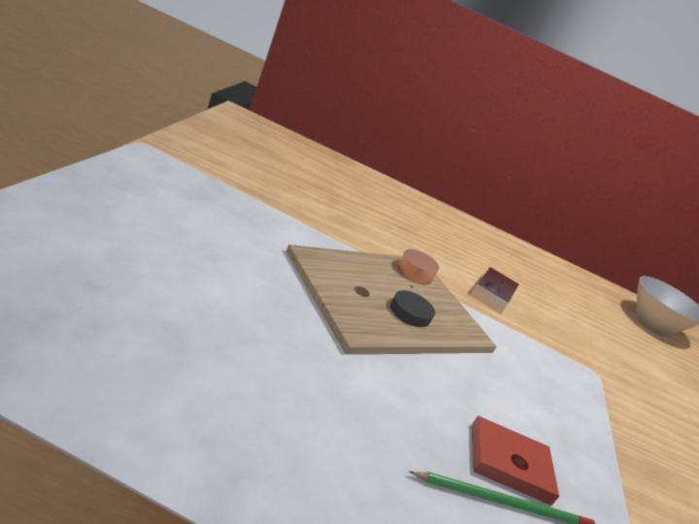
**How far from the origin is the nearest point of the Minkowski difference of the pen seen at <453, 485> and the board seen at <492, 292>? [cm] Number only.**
26

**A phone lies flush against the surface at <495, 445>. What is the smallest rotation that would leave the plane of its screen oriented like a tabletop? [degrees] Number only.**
0

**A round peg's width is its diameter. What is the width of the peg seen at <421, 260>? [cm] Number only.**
4

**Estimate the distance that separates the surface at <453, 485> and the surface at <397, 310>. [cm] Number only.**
18

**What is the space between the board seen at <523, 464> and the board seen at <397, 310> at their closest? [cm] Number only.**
8

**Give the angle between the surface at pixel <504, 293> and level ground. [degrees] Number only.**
2

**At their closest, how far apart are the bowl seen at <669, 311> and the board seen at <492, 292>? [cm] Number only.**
19

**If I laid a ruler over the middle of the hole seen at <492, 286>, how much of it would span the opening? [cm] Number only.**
2

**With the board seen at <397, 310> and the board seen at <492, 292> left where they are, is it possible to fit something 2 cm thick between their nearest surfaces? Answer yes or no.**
Yes.

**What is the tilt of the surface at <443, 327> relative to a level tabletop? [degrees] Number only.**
0

